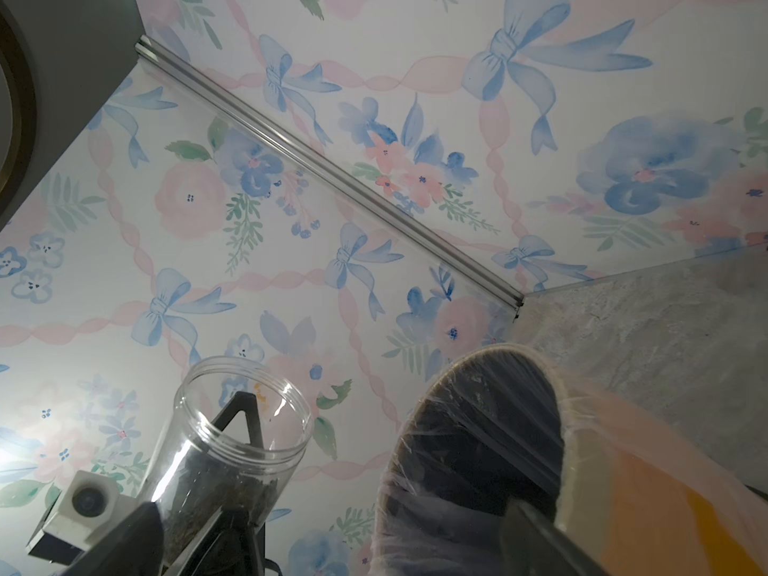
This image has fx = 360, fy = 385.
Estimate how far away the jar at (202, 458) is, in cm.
20.8
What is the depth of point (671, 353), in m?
0.446
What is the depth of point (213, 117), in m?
0.745
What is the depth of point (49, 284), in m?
0.628
